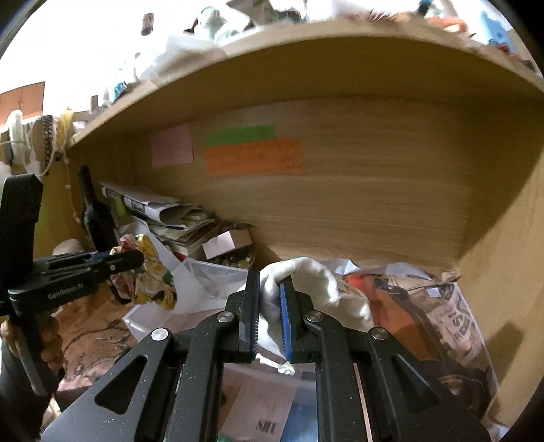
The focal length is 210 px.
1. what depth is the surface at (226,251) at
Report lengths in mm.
Roughly 384 mm.
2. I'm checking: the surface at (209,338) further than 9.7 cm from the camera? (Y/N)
N.
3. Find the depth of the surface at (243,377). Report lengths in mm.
Roughly 210 mm.
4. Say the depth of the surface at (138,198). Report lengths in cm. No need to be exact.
Roughly 35 cm.
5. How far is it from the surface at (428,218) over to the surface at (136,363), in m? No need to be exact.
Roughly 0.40 m.
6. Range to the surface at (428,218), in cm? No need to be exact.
Roughly 28 cm.
